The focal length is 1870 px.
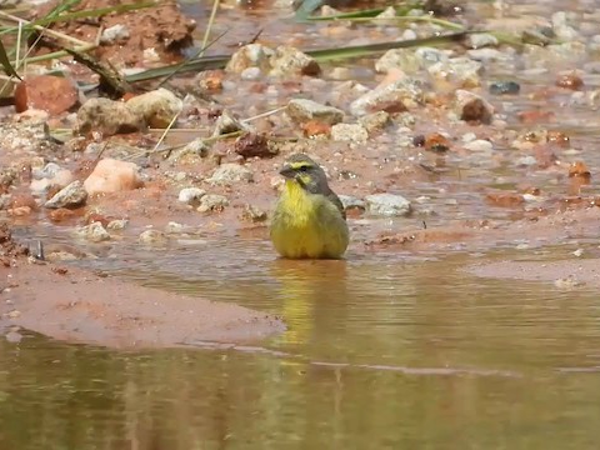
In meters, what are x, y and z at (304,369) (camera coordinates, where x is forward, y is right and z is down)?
(5.25, 0.01, 0.41)

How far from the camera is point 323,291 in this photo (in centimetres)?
710

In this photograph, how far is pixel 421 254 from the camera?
26.4 ft

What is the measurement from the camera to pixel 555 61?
43.8 feet

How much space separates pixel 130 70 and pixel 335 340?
660 centimetres

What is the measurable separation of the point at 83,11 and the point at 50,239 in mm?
3181

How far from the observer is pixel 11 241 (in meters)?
7.04

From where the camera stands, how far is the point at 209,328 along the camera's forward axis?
5.94 m

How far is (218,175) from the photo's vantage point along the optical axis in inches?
378

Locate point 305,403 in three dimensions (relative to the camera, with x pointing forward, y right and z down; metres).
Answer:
(4.74, 0.01, 0.45)

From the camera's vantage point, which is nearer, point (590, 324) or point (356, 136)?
point (590, 324)

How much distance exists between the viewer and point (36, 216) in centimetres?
907

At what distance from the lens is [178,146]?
10.2 m

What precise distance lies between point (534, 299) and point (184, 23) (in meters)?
6.61

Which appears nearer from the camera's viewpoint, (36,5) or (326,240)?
(326,240)

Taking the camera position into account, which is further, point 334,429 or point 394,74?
point 394,74

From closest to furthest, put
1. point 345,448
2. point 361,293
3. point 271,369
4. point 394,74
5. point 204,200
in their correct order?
point 345,448
point 271,369
point 361,293
point 204,200
point 394,74

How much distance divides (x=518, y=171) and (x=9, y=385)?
5457mm

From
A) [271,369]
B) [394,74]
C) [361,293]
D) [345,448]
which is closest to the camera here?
[345,448]

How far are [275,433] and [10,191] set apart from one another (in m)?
5.32

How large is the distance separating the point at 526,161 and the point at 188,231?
239 centimetres

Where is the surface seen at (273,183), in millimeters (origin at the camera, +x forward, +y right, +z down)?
(9692, -139, -217)

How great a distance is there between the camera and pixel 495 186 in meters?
9.74
